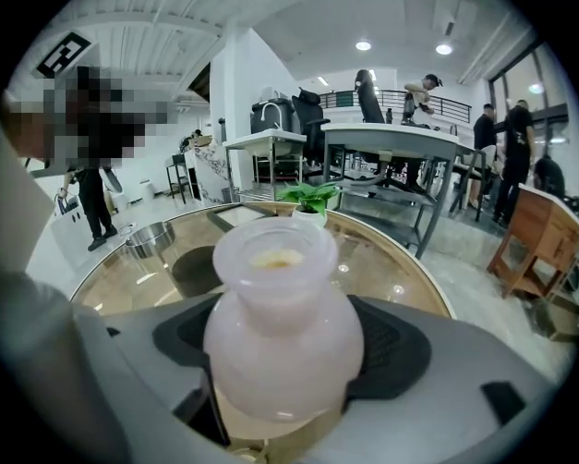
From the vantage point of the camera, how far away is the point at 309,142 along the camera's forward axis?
3.761 feet

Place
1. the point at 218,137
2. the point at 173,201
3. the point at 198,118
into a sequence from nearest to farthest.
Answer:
the point at 218,137 → the point at 173,201 → the point at 198,118

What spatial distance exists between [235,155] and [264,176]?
1.414 ft

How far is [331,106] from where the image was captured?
15.872ft

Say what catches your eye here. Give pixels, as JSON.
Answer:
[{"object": "desk", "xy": [379, 254]}]

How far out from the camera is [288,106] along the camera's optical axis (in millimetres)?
1270

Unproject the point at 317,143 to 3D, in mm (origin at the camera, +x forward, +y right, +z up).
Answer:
(1168, 265, 835)

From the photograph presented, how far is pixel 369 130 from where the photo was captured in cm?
52.9

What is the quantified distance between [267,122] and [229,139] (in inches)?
19.72

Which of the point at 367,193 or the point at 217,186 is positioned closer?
the point at 367,193

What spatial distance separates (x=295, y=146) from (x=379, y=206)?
91.1 cm

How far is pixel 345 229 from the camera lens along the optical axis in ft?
0.990

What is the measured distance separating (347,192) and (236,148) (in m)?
1.154

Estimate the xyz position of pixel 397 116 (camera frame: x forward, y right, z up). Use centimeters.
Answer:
(353.6, 415.5, 436.0)

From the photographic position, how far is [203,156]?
1292mm

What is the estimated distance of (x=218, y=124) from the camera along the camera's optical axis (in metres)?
1.795

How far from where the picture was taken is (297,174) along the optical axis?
1.637 meters

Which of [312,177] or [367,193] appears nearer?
[367,193]
